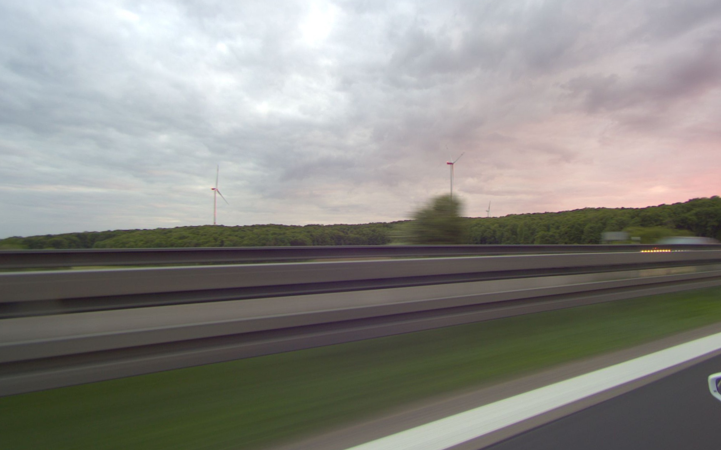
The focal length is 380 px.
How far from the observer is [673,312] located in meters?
6.76

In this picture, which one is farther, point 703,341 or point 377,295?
point 377,295

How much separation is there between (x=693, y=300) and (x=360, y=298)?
685 cm

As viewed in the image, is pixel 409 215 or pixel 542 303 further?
pixel 409 215

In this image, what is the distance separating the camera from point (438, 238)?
1040 inches

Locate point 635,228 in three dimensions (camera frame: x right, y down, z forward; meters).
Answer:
(32.87, 0.42, 44.89)

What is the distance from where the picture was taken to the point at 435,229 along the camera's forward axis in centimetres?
2676

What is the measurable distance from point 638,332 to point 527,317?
1526 millimetres

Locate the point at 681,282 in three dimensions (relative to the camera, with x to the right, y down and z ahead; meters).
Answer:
(6.12, 1.06, 7.14)

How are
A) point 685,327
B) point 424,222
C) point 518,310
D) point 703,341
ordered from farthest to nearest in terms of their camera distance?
point 424,222 → point 685,327 → point 703,341 → point 518,310

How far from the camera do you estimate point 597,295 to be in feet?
18.5

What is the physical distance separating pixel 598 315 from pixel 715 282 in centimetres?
414

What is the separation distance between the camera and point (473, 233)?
90.8 feet

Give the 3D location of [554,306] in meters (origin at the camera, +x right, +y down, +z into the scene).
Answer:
(2.65, 1.06, 5.11)

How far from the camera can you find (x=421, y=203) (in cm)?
2768

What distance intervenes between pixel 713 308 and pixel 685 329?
179 centimetres

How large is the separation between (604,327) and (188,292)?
5578 mm

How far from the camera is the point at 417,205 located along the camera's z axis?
2737 cm

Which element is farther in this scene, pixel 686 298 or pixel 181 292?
pixel 686 298

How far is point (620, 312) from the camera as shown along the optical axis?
649 centimetres

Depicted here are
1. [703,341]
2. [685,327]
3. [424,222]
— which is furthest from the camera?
[424,222]

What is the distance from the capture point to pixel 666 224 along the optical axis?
4010 centimetres

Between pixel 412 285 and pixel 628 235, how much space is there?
45.8 meters
